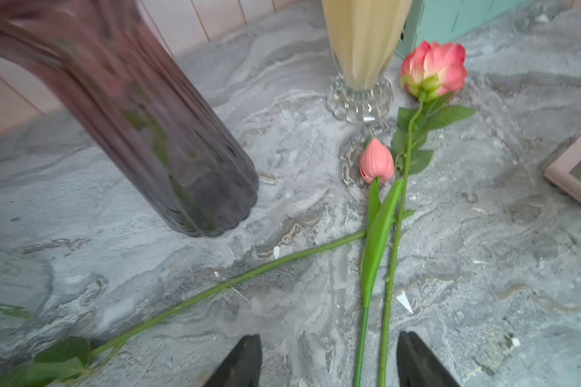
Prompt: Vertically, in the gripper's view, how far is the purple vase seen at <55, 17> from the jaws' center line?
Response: Up by 102 mm.

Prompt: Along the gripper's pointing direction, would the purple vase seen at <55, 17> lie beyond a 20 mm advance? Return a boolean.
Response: True

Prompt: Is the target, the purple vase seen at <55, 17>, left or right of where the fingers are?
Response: Left.

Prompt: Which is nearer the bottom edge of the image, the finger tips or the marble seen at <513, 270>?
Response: The finger tips.

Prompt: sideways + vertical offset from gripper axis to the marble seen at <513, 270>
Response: Right by 176 mm; down by 79 mm.

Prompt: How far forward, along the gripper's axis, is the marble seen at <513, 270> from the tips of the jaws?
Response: 124 mm.

